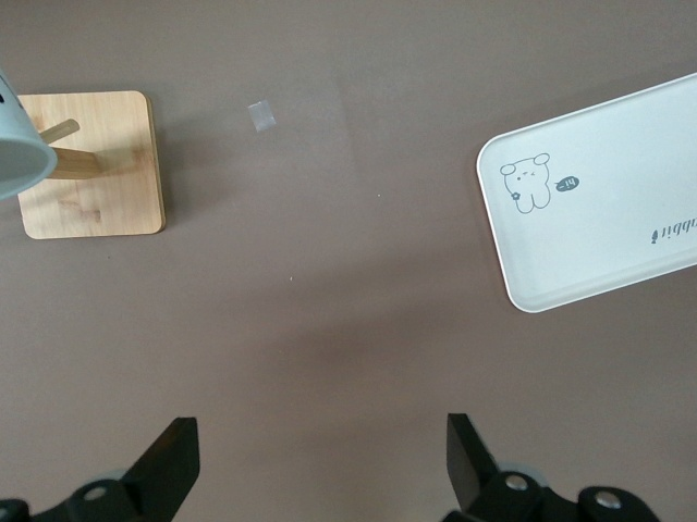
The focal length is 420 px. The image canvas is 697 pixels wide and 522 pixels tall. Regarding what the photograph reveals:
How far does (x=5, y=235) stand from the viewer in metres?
0.496

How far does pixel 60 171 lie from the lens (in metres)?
0.412

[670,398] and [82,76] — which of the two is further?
[670,398]

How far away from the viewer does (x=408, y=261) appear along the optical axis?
510 mm

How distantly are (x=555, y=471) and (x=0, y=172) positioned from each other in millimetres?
673

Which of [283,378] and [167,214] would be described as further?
[283,378]

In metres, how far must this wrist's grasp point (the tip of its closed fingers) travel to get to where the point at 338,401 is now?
0.393

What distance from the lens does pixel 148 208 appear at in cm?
48.4

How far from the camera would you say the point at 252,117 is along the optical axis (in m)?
0.477

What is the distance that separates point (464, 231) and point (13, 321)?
0.562 meters

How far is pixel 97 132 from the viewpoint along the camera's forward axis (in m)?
0.468

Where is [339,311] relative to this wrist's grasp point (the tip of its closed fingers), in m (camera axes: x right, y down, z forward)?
(-0.005, -0.006, 0.355)

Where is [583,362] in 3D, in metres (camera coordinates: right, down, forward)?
(0.296, 0.124, 0.537)

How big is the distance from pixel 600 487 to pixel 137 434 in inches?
22.91

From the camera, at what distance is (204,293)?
513 mm

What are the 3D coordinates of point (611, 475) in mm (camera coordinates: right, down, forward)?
(351, 284, 566)

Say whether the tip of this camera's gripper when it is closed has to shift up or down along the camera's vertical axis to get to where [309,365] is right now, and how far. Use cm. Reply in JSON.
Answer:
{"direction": "down", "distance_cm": 6.4}

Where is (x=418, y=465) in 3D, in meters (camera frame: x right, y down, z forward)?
(0.089, 0.267, 0.559)

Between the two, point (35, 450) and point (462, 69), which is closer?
point (462, 69)

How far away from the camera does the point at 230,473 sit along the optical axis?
55.6 cm

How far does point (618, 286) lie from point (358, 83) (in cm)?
39.9

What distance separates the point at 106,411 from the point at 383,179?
0.458 metres

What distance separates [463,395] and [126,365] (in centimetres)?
42.9

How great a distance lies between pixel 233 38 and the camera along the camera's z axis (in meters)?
0.462

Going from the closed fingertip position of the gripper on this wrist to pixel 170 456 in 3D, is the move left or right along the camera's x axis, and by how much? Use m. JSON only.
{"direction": "left", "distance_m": 0.045}
